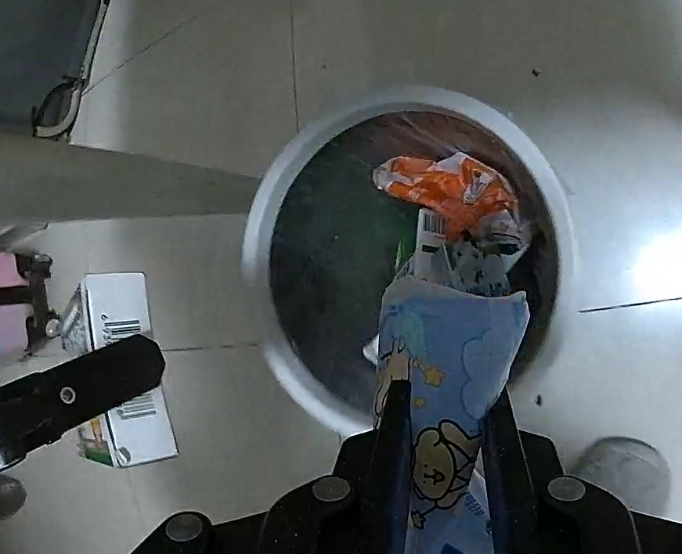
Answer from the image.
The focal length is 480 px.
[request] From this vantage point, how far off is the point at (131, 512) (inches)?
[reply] 37.5 inches
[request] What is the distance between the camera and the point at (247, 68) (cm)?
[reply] 71.1 centimeters
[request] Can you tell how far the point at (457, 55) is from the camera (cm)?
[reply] 54.3 centimeters
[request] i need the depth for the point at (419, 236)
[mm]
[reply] 441 millimeters
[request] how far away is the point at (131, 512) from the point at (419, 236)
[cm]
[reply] 96.6 centimeters
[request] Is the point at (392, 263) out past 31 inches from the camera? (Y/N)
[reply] N
